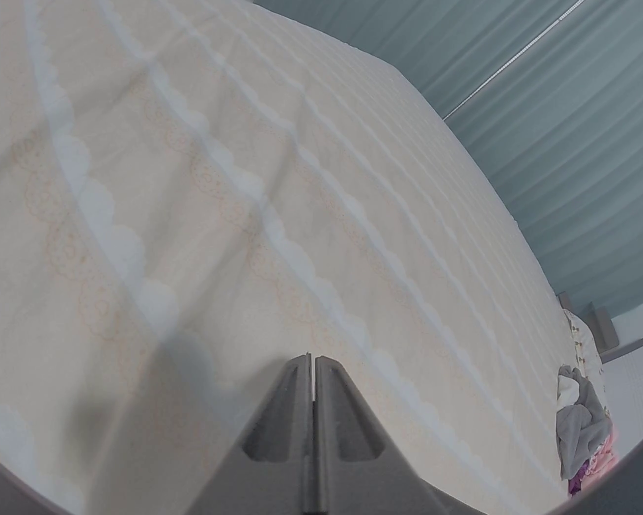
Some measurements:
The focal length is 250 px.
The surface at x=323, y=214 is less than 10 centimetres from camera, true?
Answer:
No.
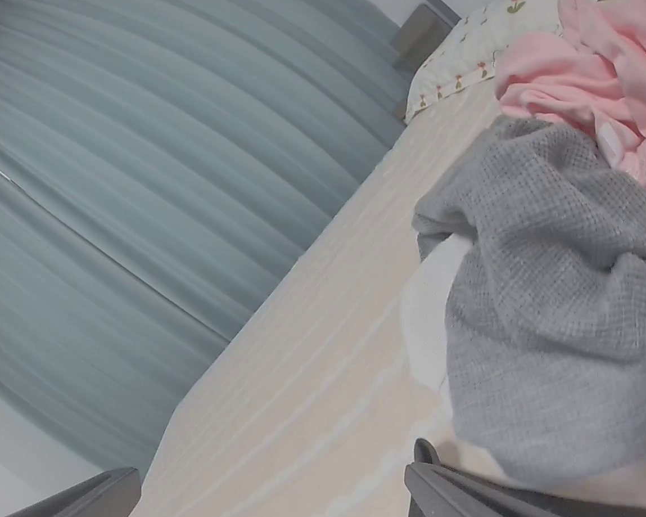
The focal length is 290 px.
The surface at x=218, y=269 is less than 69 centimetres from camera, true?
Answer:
No.
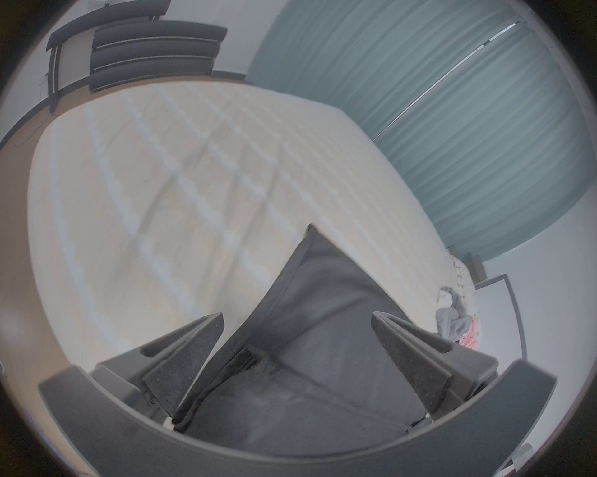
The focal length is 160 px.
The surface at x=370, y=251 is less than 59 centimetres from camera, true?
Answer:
Yes.
